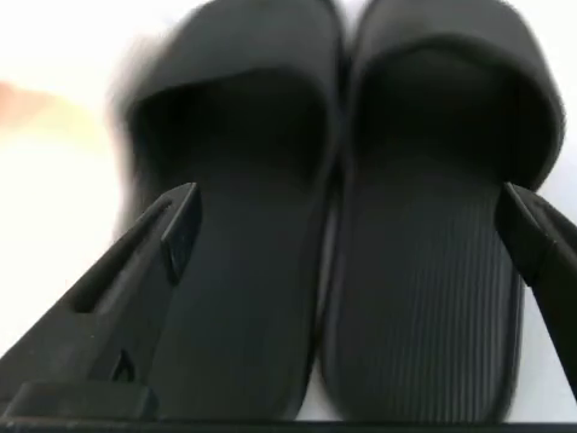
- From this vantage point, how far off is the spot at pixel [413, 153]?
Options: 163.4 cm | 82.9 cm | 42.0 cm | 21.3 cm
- 21.3 cm
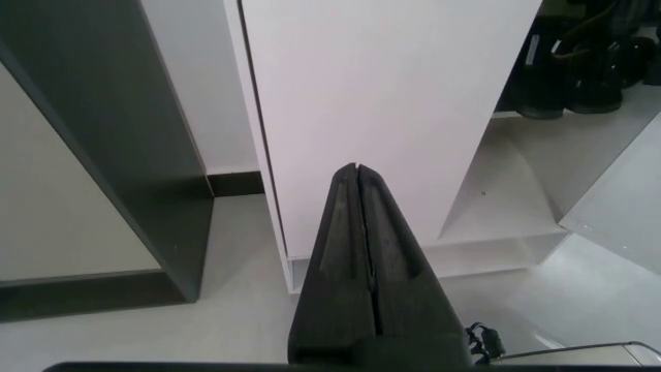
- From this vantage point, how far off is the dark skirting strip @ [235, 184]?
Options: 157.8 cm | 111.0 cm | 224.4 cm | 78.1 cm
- 78.1 cm
